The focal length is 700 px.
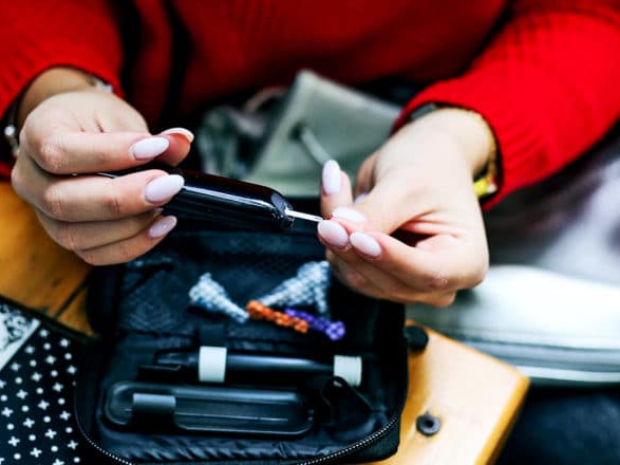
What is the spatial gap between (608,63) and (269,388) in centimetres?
48

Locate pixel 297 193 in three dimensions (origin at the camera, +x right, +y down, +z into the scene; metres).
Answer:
(-0.01, -0.04, 0.77)

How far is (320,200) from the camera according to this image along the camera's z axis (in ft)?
1.90

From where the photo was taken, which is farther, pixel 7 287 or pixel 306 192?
pixel 306 192

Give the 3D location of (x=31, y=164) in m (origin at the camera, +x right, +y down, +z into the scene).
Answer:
(-0.20, -0.05, 0.49)

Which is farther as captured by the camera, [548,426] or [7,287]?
[548,426]

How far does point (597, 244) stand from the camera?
28.7 inches

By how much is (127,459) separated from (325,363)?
15cm

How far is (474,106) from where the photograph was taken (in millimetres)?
633

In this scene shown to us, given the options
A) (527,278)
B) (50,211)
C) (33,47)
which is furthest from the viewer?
(527,278)

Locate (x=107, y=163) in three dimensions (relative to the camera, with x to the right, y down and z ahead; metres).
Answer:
(-0.14, -0.05, 0.46)

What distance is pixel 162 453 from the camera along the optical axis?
467 millimetres

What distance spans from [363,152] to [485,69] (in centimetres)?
16

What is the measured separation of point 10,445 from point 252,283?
21cm

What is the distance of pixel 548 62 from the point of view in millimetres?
693

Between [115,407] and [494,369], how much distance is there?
0.93 feet

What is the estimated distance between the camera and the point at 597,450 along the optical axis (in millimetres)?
779

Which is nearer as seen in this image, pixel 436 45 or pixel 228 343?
pixel 228 343

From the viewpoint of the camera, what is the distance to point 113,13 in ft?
2.26

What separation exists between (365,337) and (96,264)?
0.21m

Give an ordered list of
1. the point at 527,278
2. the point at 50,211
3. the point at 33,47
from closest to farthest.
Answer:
the point at 50,211 < the point at 33,47 < the point at 527,278

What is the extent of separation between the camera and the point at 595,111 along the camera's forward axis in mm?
703

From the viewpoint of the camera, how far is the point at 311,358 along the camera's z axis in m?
0.52
